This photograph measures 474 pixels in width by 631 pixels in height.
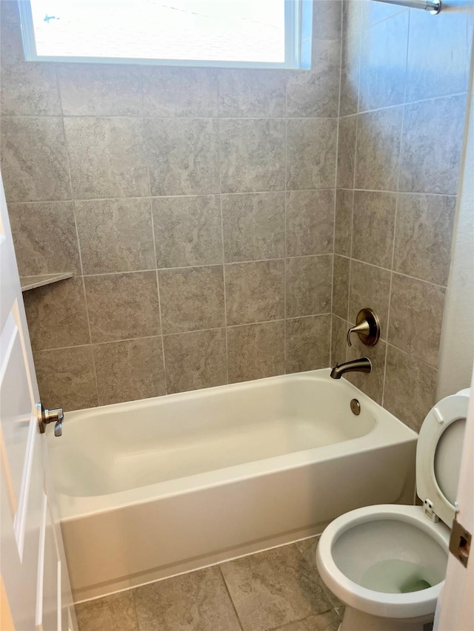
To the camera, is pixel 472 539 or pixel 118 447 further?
pixel 118 447

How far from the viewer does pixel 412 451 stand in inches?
76.2

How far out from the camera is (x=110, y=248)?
81.6 inches

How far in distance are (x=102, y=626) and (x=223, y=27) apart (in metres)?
2.45

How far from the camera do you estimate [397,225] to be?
6.12ft

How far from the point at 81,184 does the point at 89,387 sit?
36.4 inches

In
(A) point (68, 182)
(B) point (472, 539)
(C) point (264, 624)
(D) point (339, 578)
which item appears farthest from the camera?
(A) point (68, 182)

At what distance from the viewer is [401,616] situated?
1.27 metres

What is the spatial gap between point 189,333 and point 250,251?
494 millimetres

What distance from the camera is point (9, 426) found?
0.73m

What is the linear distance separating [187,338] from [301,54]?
1428 mm

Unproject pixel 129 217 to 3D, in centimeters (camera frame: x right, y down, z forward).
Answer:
(-47, -43, 206)

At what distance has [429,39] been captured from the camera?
5.23 ft

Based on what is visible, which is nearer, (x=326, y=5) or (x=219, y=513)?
(x=219, y=513)

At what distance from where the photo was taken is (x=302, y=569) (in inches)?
72.2

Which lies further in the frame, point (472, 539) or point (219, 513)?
point (219, 513)

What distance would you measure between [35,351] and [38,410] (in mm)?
1107

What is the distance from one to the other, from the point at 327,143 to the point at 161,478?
1.76 meters

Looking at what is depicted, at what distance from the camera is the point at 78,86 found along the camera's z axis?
187cm

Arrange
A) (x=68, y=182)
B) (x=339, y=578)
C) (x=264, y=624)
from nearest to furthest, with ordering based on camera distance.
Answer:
(x=339, y=578) < (x=264, y=624) < (x=68, y=182)

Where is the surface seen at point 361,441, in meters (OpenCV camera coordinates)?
(0.51, 0.51, 1.93)

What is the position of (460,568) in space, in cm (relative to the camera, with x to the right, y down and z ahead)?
(30, 34, 63)

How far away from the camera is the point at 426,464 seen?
1.55 meters
